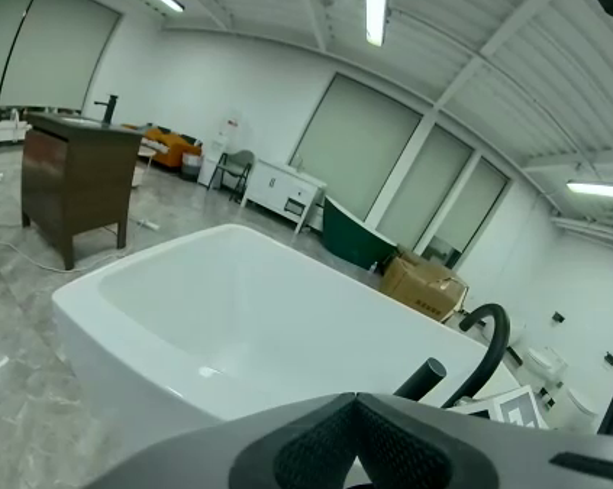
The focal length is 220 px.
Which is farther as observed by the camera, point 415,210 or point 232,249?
point 415,210

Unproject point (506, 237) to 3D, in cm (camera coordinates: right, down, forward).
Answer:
(353.1, -28.5, 296.7)

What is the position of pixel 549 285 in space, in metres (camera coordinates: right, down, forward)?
(4.229, 0.518, 2.356)

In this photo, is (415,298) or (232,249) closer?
(232,249)

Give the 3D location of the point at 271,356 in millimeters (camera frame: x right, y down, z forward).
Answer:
(-172, 494, 910)

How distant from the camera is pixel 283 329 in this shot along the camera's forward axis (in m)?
0.907

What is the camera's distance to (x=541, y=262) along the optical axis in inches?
108.59

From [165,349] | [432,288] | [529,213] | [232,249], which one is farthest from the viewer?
[529,213]

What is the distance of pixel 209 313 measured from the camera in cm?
77.2

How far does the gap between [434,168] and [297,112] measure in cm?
243.3

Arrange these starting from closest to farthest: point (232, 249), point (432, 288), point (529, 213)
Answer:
point (232, 249), point (432, 288), point (529, 213)

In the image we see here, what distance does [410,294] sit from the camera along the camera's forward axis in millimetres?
2145

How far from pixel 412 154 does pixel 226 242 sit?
3.434 metres

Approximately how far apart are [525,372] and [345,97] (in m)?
4.928

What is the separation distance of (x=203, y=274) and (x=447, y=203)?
12.196ft

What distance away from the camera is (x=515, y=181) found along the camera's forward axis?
2.771 metres

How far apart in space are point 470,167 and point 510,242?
1596mm

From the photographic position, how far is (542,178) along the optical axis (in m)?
2.389

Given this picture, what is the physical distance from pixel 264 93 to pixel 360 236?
3.003 metres

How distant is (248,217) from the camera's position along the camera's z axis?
313.5 centimetres

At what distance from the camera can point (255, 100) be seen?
3681 millimetres

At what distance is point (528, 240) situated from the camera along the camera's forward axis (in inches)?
111.30

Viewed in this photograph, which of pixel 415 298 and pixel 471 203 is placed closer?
pixel 415 298
